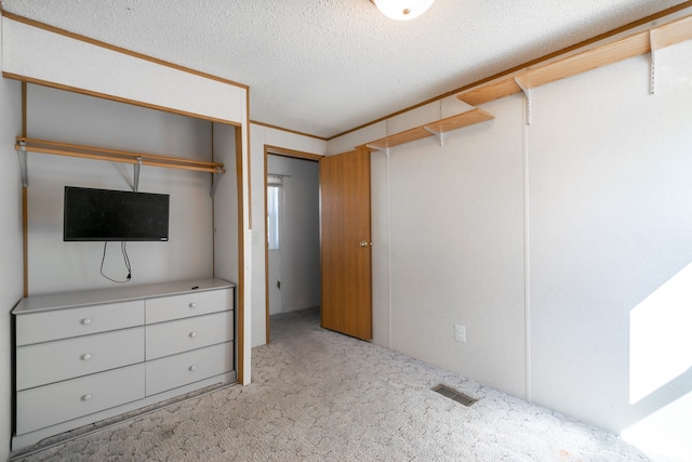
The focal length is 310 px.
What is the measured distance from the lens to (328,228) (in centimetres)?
388

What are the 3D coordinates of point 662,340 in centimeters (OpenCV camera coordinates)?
(174, 60, 171)

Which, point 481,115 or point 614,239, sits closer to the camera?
point 614,239

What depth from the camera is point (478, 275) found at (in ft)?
8.23

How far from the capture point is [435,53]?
2104 millimetres

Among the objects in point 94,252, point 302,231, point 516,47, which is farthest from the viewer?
point 302,231

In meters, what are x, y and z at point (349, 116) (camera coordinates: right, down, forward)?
(0.04, -1.20, 3.26)

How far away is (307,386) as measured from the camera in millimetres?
2488

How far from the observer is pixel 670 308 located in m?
1.69

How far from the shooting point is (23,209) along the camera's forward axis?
2143mm

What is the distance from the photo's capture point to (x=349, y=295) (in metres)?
3.62

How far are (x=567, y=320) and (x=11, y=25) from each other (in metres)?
3.73

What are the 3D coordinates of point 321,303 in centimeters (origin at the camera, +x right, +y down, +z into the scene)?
(-31, 94, 404)

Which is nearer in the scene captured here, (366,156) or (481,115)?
(481,115)

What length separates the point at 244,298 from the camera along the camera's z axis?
2.56m

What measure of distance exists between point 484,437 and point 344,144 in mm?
3137

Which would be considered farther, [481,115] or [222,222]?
[222,222]

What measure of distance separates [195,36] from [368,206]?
6.96 ft

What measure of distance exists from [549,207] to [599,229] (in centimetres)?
31

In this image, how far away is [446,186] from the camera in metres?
2.74

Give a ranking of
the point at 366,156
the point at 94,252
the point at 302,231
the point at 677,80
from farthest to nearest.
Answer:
the point at 302,231 > the point at 366,156 > the point at 94,252 > the point at 677,80

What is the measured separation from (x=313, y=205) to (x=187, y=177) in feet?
7.96

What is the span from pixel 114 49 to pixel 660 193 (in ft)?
11.1
